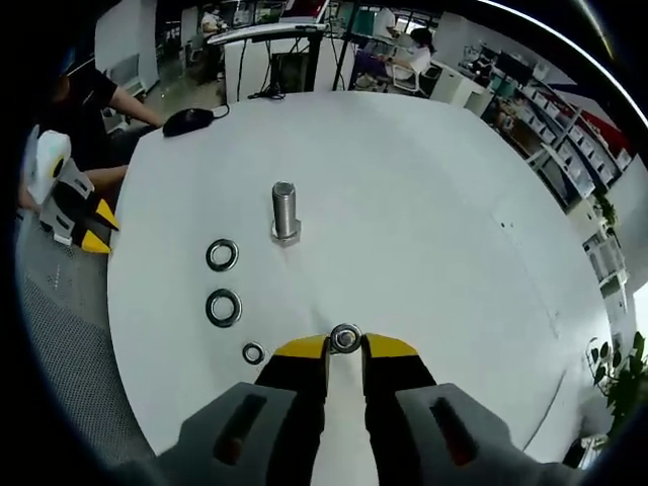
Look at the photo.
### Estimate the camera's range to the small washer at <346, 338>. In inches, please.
5.0 inches

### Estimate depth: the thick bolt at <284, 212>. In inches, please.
6.9 inches

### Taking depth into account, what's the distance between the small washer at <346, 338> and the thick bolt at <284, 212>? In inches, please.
4.4 inches

